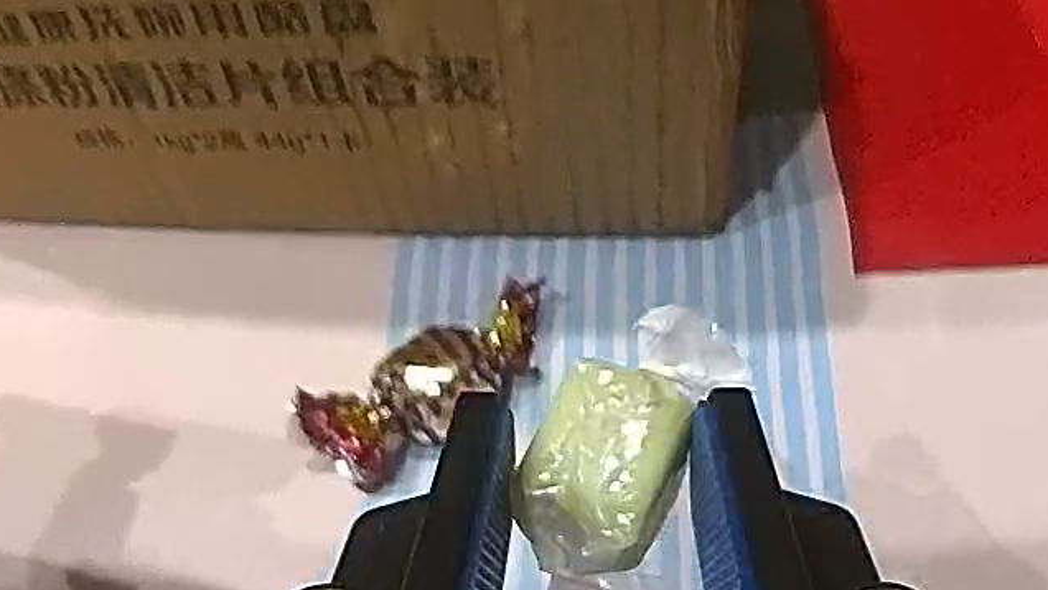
> Estimate the small green sweet's real width, not how big it looks in the image. Give it in millimeters.
About 19 mm.
> Which is the far one, the small green sweet or the foil-wrapped candy?
The foil-wrapped candy.
